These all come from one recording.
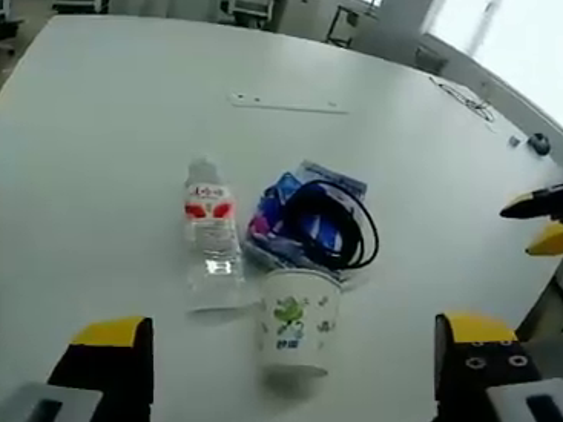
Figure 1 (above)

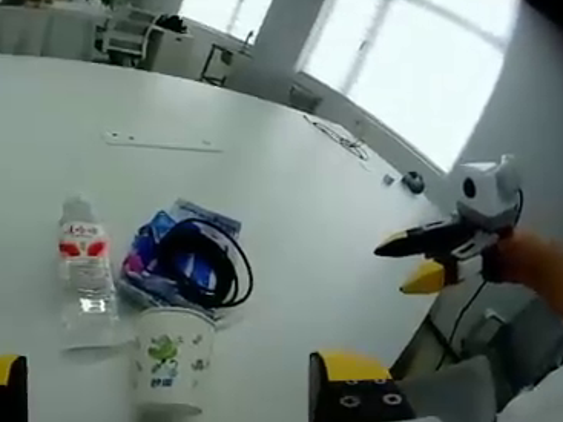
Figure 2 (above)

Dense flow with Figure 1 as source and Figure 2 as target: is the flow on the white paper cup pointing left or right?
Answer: left
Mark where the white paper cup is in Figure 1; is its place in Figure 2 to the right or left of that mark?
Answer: left
